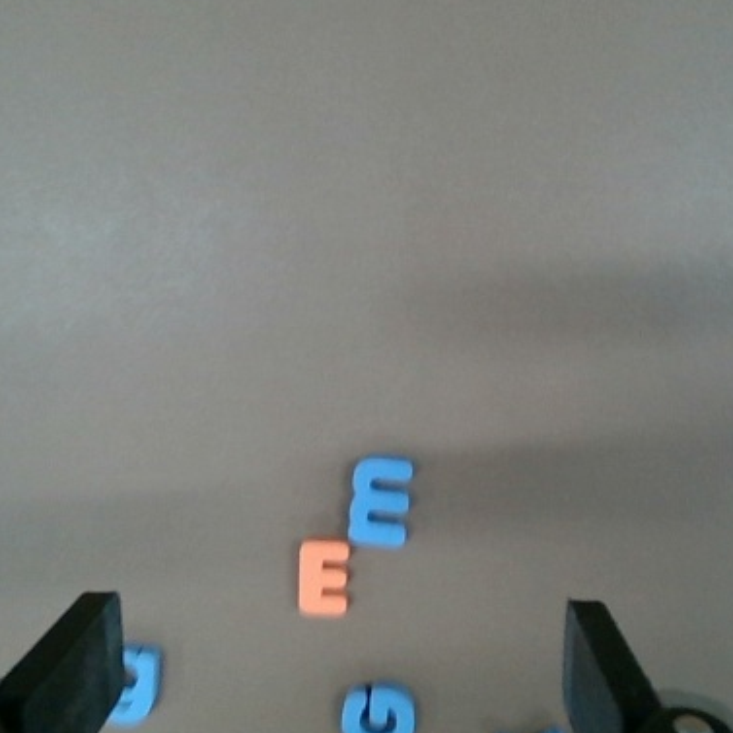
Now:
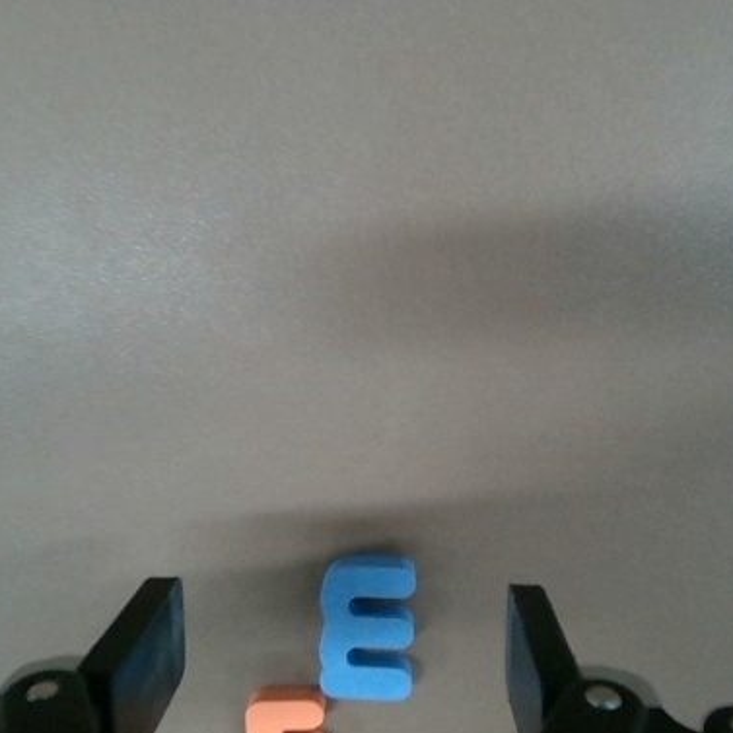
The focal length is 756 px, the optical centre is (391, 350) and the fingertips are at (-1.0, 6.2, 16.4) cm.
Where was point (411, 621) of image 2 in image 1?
[409, 497]
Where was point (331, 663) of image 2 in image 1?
[357, 523]
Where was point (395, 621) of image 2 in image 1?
[399, 497]
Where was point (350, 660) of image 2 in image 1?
[370, 520]
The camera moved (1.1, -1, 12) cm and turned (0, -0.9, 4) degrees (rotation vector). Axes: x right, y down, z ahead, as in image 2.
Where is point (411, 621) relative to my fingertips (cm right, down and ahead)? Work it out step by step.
Same point in image 1: (409, 497)
Lens distortion: small
With the camera's turn undone = (409, 497) rotated by (0, 0.9, -4) degrees = (431, 495)
Disparity in y = 495 - 621 = -126 px
Pixels from centre = 495 - 350 = 145 px
Depth = (focal length * move down - pixels from centre * move ahead) / disparity = (756 * (-1) - 145 * 12) / (-126) = (-756 - 1740) / (-126) = -2496 / (-126) = 19.8 cm
Right of the camera = (x - centre x) * depth / focal length = (411 - 391) * 19.8 / 756 = 0.5 cm
Down from the camera = (y - centre y) * depth / focal length = (621 - 350) * 19.8 / 756 = 7.1 cm
Offset = (right, down, depth) - fingertips = (0.5, 7.1, 19.8) - (-1.0, 6.2, 16.4) = (1.5, 0.9, 3.4) cm
Would closing now pinch that exact spot? no
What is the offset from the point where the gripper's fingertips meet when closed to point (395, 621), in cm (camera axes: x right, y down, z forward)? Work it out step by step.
Same point in image 1: (399, 497)
Lens distortion: small
With the camera's turn undone = (399, 497) rotated by (0, 0.9, -4) degrees = (421, 496)
Disparity in y = 496 - 621 = -125 px
Pixels from centre = 496 - 350 = 146 px
Depth = (focal length * move down - pixels from centre * move ahead) / disparity = (756 * (-1) - 146 * 12) / (-125) = (-756 - 1752) / (-125) = -2508 / (-125) = 20.1 cm
Right of the camera = (x - centre x) * depth / focal length = (395 - 391) * 20.1 / 756 = 0.1 cm
Down from the camera = (y - centre y) * depth / focal length = (621 - 350) * 20.1 / 756 = 7.2 cm
Offset = (right, down, depth) - fingertips = (0.1, 7.2, 20.1) - (-1.0, 6.2, 16.4) = (1.1, 1.0, 3.7) cm
Would closing now pinch that exact spot? no
